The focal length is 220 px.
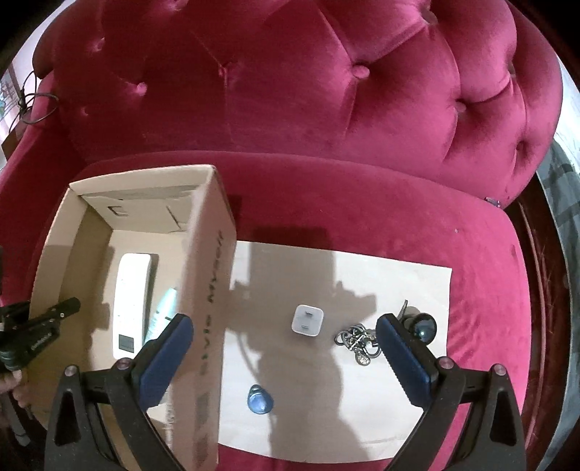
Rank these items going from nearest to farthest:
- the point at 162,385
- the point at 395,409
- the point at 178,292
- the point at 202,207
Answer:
the point at 162,385 < the point at 178,292 < the point at 202,207 < the point at 395,409

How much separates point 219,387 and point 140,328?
0.110 metres

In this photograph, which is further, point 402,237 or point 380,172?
point 380,172

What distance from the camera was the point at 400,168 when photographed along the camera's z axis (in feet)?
1.077

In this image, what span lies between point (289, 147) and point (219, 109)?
12.9cm

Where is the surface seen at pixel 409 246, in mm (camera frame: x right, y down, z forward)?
(164, -6, 265)

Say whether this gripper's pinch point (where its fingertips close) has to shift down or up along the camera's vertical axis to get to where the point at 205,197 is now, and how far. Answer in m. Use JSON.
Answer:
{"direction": "up", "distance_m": 0.075}

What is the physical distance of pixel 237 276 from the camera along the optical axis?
0.251 meters

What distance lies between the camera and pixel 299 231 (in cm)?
27.3

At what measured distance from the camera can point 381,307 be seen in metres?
0.234

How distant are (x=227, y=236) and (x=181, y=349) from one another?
14.7 centimetres

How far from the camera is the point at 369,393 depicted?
7.85 inches

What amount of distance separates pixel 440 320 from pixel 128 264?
39.7 centimetres

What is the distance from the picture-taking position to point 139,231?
0.269 meters

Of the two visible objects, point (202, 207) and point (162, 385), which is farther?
point (202, 207)

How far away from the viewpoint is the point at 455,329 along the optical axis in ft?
0.725

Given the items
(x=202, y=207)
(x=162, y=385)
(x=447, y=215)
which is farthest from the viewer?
(x=447, y=215)

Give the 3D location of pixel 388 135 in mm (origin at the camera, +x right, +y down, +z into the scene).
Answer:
(158, -177, 286)

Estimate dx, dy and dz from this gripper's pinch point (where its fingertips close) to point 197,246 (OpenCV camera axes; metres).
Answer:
(-0.063, -0.039, 0.019)

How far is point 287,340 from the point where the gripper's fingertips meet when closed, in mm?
112

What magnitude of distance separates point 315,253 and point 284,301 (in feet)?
0.213

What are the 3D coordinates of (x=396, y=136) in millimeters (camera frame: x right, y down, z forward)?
(170, -176, 284)

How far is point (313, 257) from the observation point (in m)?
0.254

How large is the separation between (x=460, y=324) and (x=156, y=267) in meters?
0.411

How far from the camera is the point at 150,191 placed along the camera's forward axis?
19.0 cm

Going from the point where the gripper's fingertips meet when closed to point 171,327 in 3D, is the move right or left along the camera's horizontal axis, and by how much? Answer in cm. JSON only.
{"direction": "left", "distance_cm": 5.3}

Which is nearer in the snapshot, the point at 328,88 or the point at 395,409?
the point at 395,409
